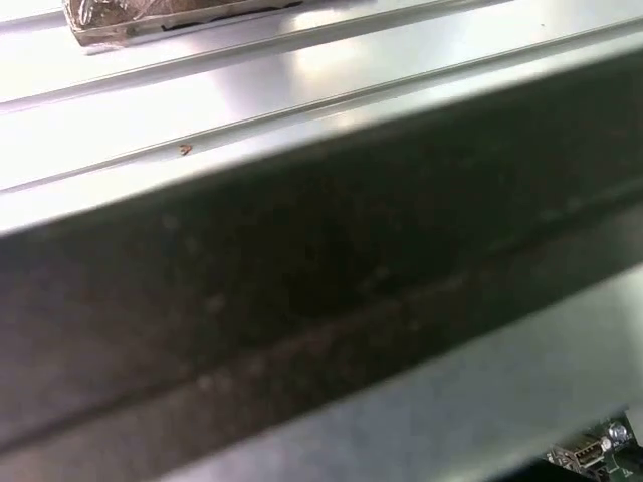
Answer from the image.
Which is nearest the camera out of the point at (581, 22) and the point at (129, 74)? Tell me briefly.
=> Should be the point at (129, 74).
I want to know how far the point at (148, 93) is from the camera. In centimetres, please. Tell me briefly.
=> I'd say 19.3 centimetres.
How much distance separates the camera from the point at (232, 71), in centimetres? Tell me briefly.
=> Roughly 20.1 centimetres.
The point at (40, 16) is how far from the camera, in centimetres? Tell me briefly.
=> Approximately 18.8 centimetres.
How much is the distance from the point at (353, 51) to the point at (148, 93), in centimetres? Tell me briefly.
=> 10.8 centimetres
